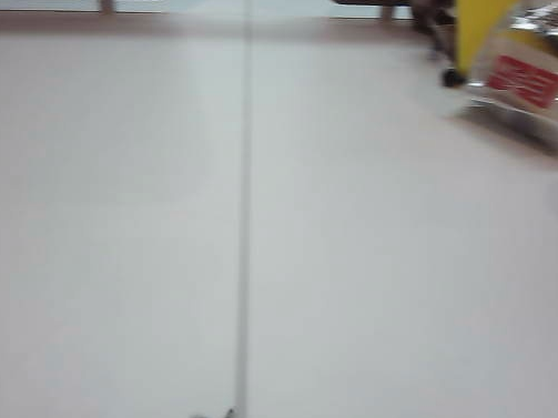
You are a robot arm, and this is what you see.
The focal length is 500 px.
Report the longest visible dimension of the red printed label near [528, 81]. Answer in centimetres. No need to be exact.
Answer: 6 centimetres
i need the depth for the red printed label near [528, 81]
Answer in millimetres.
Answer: 426 millimetres
